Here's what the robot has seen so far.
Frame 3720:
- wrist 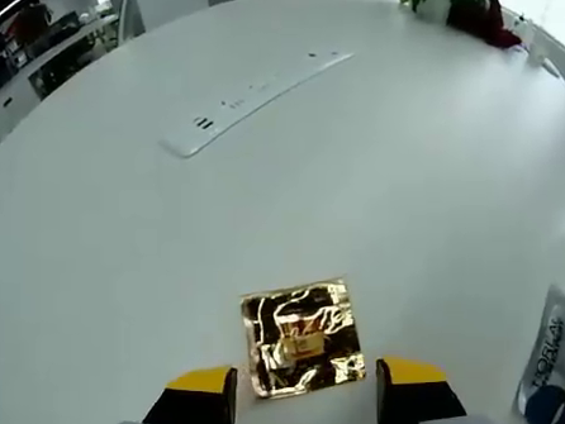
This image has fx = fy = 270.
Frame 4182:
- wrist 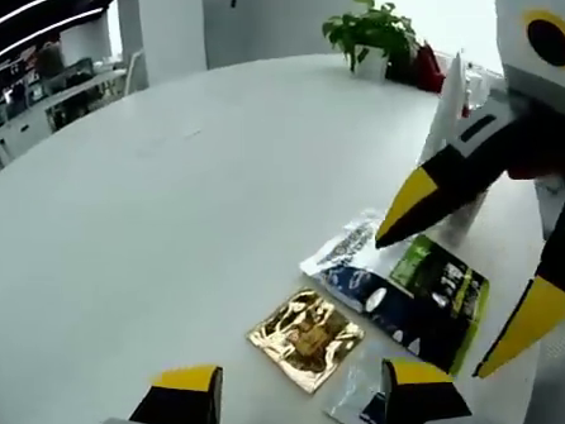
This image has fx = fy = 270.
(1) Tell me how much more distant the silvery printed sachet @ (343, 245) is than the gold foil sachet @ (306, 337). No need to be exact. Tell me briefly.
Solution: Roughly 66 mm.
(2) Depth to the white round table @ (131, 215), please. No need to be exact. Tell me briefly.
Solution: Depth: 284 mm.
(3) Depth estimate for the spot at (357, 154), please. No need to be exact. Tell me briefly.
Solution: That's 386 mm.
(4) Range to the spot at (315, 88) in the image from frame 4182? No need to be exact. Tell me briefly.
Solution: It's roughly 707 mm from the lens.
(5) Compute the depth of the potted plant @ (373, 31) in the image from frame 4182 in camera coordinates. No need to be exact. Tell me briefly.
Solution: Estimated at 745 mm.
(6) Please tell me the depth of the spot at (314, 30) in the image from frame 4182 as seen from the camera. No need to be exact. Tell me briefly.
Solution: That's 2278 mm.
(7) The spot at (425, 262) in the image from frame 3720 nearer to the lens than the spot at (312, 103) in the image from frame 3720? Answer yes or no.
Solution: yes
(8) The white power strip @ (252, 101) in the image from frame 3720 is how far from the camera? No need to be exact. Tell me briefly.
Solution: Somewhere near 271 mm.
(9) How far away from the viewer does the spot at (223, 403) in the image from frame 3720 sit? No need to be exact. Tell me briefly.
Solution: Maybe 68 mm.
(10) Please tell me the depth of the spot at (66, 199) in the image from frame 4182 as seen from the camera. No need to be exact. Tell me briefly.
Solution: 322 mm from the camera.
